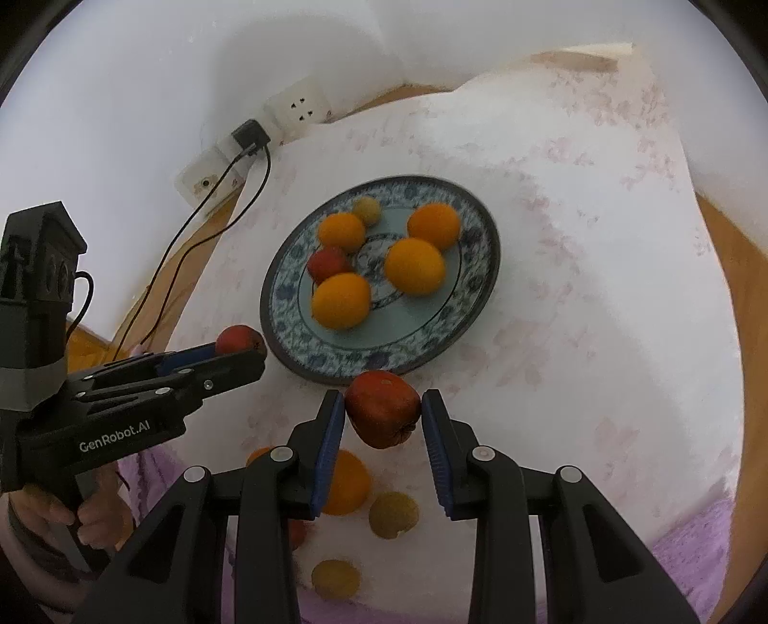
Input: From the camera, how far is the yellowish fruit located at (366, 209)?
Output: 216 millimeters.
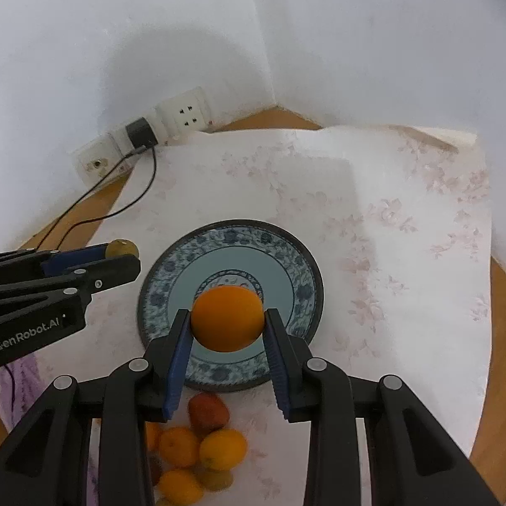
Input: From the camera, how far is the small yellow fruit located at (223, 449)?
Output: 135 millimeters.
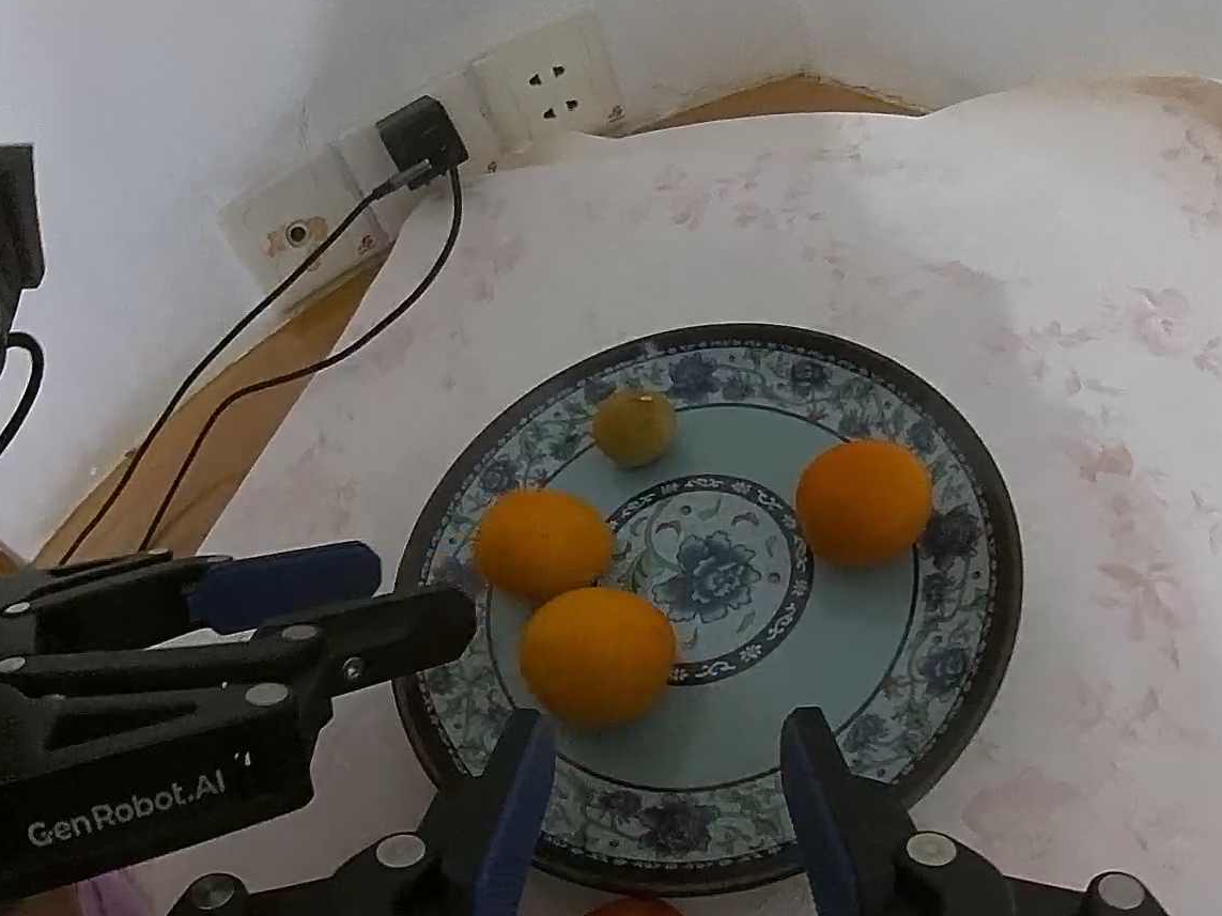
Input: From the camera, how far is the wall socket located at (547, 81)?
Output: 337 millimeters.
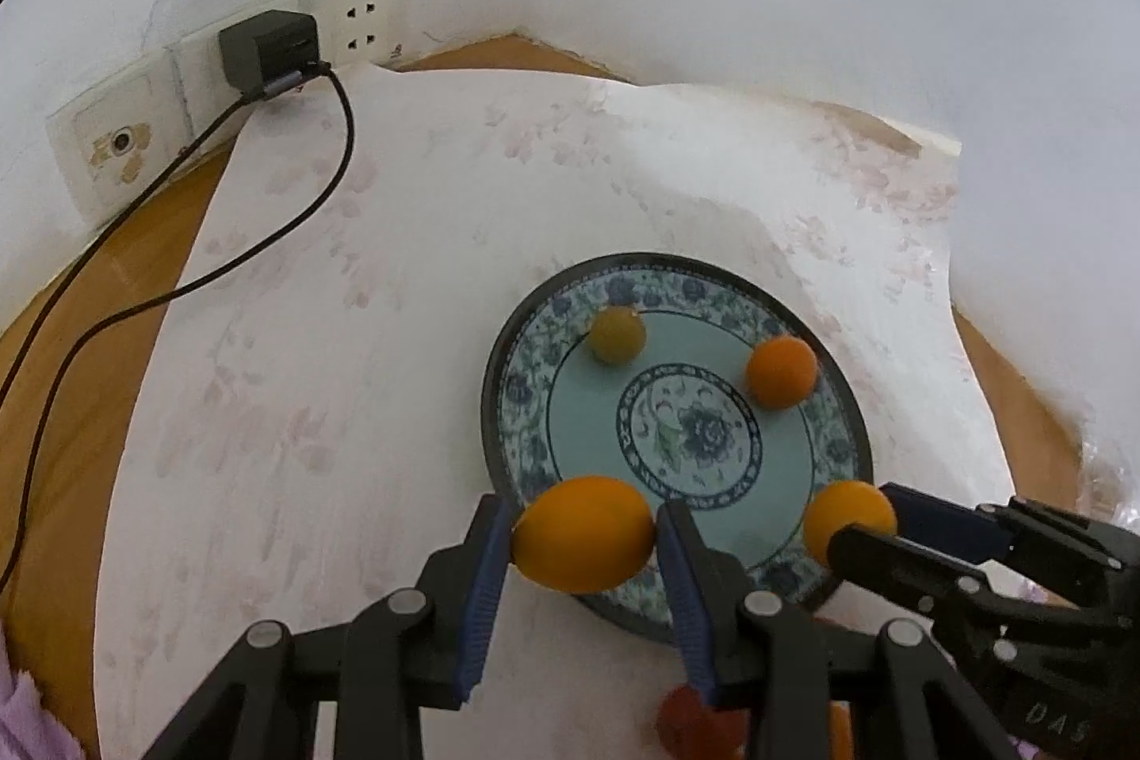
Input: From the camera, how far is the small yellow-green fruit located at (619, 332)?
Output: 194 millimeters.
